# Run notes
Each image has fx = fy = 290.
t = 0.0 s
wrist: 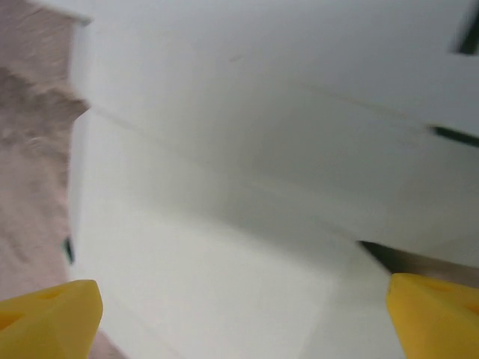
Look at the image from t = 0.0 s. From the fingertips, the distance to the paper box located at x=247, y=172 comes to 0.056 metres.
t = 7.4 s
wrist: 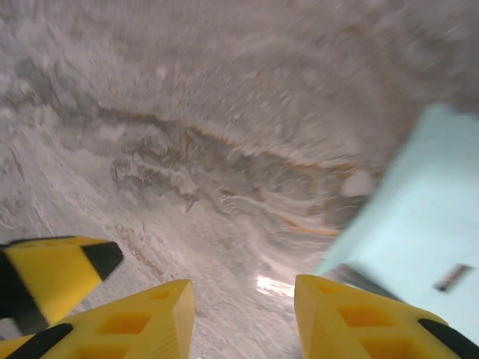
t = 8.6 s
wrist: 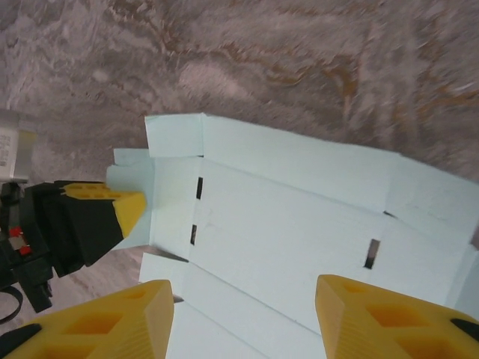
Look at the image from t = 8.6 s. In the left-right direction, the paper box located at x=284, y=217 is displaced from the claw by 0.033 metres right.
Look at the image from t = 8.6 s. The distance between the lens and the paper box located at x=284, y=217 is 0.224 metres.
